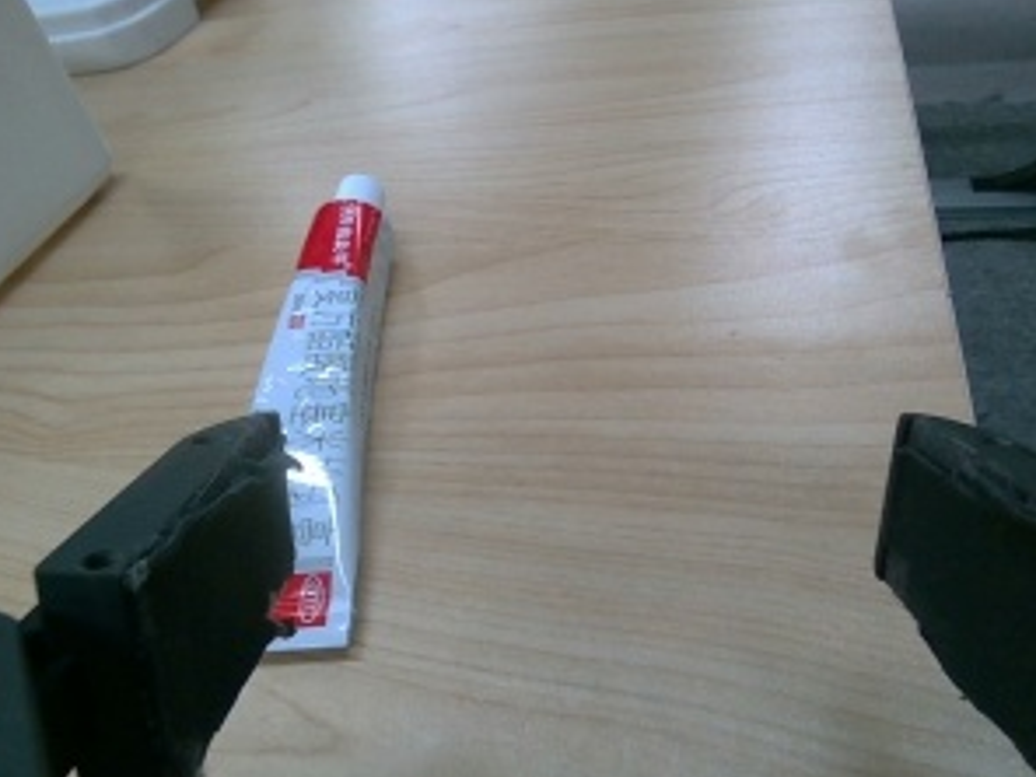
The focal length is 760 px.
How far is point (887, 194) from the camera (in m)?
0.194
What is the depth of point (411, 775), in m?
0.117
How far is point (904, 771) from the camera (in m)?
0.105
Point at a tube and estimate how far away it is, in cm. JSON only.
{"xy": [327, 397], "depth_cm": 15.9}
